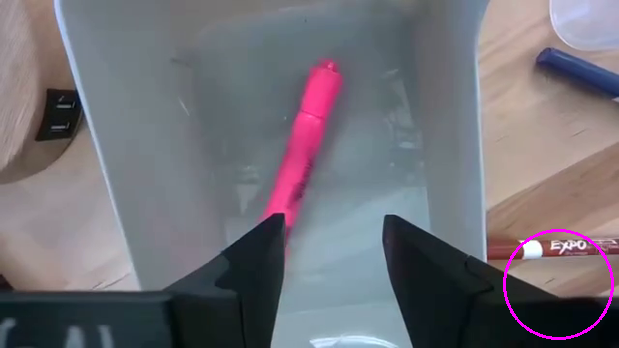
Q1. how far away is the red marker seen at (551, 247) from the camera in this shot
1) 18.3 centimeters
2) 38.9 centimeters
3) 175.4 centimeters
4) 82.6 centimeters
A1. 1

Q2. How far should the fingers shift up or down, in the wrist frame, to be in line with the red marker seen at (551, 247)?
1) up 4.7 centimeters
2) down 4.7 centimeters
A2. 2

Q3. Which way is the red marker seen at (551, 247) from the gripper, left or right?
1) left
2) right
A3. 2

